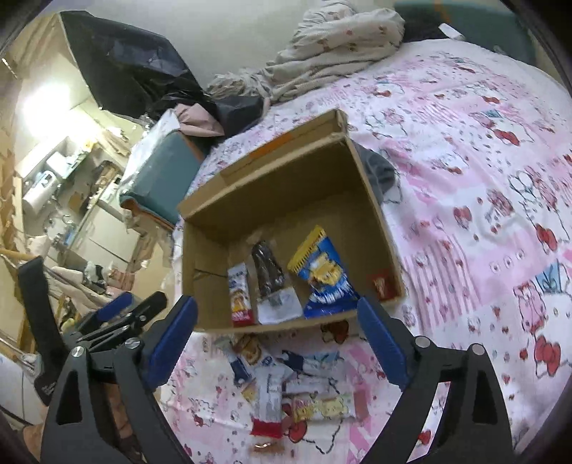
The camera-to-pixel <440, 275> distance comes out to 206 millimetres.
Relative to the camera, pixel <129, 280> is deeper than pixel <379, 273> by 1756 millimetres.
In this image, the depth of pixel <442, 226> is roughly 227 millimetres.
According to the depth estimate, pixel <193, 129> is 870 millimetres from the camera.
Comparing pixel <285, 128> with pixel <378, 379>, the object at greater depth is pixel <285, 128>.
